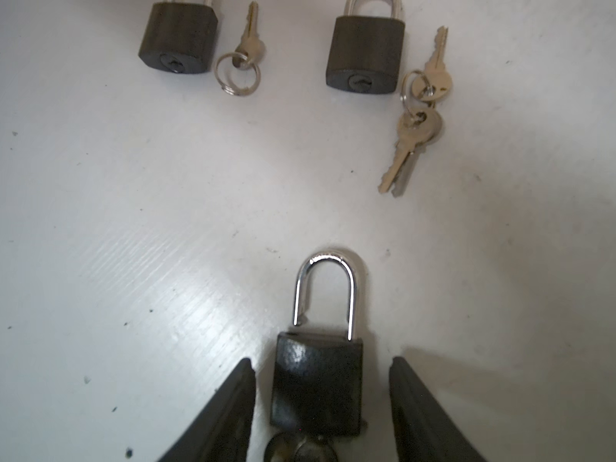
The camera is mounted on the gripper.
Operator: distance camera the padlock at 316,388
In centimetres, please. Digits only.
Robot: 9.3
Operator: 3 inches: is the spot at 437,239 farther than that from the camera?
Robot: yep
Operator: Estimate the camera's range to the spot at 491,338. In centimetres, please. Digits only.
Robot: 9.5
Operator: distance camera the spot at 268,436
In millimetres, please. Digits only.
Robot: 101
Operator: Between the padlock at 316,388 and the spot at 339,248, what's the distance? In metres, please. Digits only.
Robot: 0.049
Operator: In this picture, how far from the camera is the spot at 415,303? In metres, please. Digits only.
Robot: 0.101
